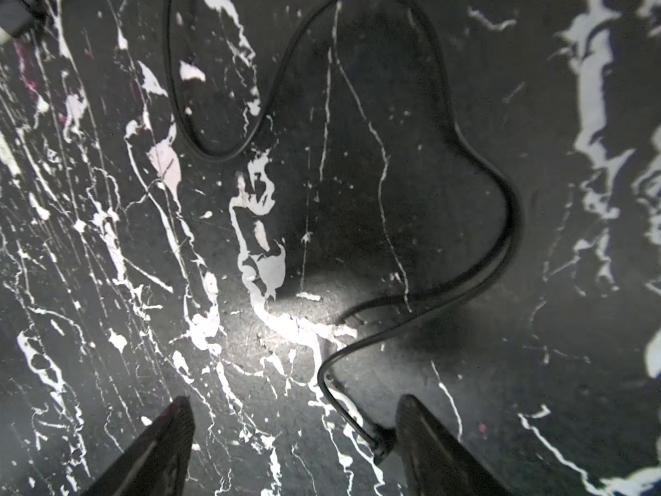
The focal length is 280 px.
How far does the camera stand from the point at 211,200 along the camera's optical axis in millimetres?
112

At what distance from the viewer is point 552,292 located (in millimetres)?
106

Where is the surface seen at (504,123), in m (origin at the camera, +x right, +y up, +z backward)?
(0.053, 0.036, -0.094)

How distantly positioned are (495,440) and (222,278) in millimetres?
132

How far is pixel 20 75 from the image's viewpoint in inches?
4.23

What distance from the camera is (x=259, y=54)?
9.6 cm

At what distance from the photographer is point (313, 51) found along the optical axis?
0.095 m

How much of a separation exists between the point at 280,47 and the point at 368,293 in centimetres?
9.0

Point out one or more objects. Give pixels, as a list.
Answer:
- black cable plug (381, 445)

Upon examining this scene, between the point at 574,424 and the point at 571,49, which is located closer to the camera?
the point at 571,49

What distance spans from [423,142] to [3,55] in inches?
7.14

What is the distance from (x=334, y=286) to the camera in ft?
0.376

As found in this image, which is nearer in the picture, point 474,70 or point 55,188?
point 474,70

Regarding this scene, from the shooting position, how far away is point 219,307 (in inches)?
4.88

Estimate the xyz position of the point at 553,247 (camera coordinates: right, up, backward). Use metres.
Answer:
(0.073, 0.000, -0.102)

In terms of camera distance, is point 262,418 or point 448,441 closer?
point 448,441

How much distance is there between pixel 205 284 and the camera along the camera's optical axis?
0.122 metres
